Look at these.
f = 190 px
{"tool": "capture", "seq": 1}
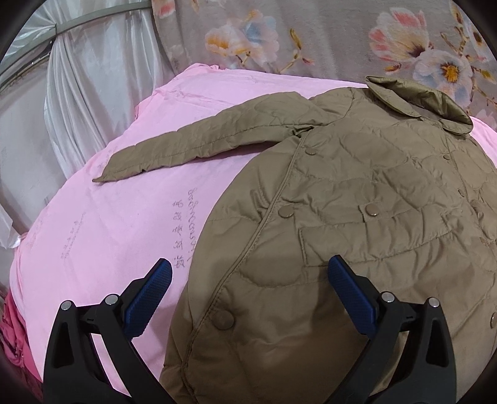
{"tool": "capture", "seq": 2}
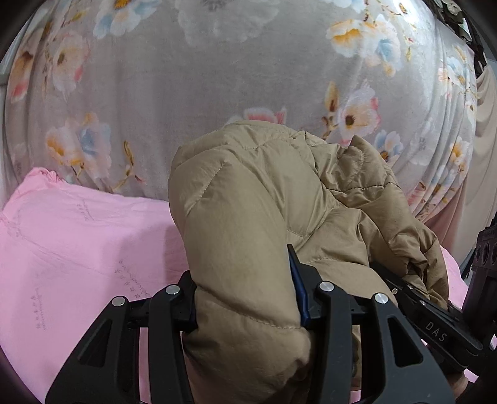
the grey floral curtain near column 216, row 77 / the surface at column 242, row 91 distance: 6cm.
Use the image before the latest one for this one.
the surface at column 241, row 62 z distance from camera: 53cm.
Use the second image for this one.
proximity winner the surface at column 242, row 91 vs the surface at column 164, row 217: The surface at column 242, row 91.
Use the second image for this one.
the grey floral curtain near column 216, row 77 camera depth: 33cm.
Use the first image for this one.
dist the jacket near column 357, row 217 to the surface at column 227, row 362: 13cm.
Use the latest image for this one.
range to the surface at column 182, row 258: 34cm.
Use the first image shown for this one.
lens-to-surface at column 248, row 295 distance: 10cm.
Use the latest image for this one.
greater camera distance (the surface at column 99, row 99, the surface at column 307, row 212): The surface at column 99, row 99.
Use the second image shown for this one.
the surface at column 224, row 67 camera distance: 32cm.
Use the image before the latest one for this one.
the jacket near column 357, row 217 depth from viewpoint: 13cm.
